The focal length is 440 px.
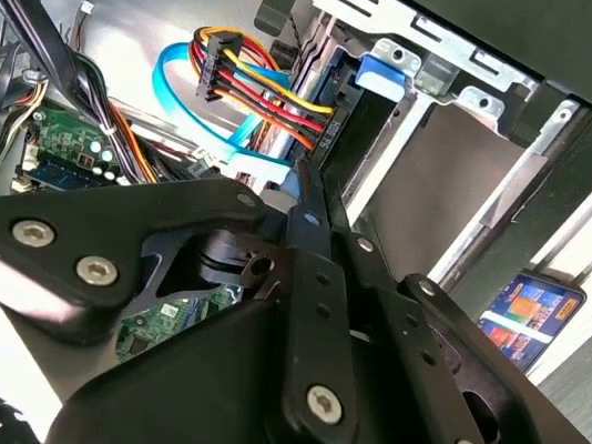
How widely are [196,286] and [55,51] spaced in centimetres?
13.6

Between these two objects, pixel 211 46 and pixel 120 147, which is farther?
pixel 120 147

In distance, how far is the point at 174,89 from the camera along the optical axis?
11.96 inches

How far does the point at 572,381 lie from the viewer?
1.639m

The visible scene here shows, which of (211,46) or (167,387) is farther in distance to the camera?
(211,46)

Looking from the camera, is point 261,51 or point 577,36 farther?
point 261,51

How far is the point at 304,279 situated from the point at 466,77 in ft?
0.346

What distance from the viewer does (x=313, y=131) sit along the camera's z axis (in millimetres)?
159

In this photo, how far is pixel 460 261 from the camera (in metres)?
0.174

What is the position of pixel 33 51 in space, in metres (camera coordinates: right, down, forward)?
(-0.110, -0.071, 0.177)

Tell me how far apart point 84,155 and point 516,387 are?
29.7cm

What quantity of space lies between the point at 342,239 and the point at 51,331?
7.7 centimetres

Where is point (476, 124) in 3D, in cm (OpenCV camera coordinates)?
(9.3, -5.0, 23.0)

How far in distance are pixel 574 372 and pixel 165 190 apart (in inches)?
75.63

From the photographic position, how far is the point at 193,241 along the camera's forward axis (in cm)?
10.7

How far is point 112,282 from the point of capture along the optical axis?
2.77 inches

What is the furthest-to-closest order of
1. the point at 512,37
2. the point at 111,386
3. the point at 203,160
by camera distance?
the point at 203,160, the point at 512,37, the point at 111,386

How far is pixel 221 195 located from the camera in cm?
10.9

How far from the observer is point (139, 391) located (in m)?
0.062

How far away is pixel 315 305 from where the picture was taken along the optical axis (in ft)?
0.277

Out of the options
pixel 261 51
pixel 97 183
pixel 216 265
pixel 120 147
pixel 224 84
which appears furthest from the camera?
pixel 97 183

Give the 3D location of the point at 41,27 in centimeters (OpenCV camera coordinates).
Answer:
(-10.3, -7.9, 17.2)

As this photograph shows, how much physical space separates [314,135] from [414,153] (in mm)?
157
